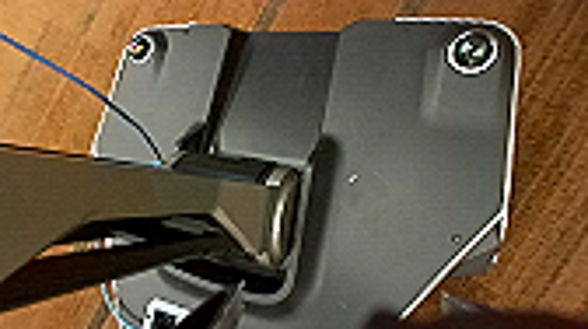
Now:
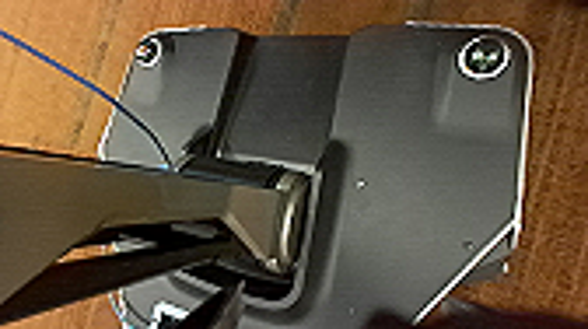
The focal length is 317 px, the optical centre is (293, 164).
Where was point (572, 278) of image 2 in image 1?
hidden
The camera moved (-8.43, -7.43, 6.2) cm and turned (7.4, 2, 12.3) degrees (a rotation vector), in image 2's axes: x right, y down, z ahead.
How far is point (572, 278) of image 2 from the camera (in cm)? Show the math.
Match in image 1: hidden, so can't triangulate
Depth by eye ≈ 54.7 cm
